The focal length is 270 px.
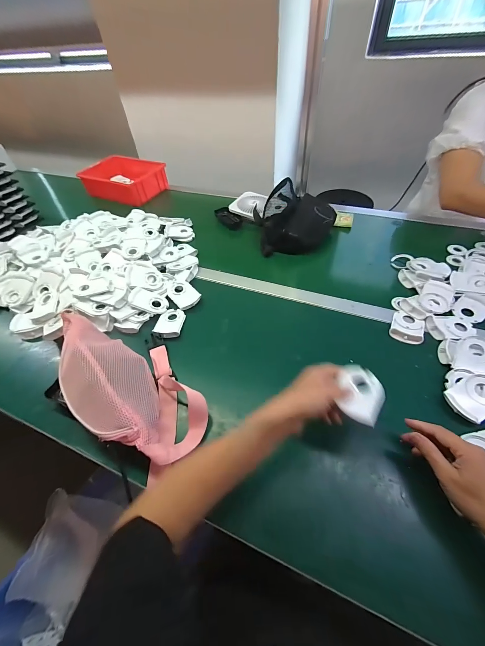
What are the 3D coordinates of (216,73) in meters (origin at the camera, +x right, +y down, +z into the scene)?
(-0.104, -1.015, 1.082)

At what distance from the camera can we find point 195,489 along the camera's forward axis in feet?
0.99

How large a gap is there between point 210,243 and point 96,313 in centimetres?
54.3

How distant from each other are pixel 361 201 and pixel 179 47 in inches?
43.29

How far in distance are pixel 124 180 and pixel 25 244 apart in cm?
52.4

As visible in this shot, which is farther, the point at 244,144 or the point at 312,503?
the point at 244,144

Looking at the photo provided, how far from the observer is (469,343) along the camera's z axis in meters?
0.48

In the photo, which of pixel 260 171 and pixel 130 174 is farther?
pixel 260 171

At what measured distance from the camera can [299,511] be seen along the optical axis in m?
0.38

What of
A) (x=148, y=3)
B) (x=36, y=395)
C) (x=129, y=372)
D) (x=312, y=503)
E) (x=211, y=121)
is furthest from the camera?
(x=211, y=121)

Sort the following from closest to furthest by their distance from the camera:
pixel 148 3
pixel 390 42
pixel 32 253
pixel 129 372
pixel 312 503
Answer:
1. pixel 312 503
2. pixel 129 372
3. pixel 32 253
4. pixel 148 3
5. pixel 390 42

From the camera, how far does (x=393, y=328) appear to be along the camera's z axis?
53.1cm

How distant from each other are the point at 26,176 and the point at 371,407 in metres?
1.86

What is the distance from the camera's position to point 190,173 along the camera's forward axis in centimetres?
138.8

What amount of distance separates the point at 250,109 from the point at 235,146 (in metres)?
0.16

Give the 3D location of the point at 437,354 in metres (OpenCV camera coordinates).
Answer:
(0.361, 0.058, 0.494)

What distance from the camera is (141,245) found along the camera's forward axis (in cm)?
71.3

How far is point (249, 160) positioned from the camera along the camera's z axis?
1.27 m

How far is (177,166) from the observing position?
4.528 feet

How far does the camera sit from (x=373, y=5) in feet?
3.46

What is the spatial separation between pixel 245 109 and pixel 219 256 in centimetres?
68.6

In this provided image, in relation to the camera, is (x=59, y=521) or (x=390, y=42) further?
(x=390, y=42)

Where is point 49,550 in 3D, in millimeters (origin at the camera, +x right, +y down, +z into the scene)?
(-529, 624, 729)
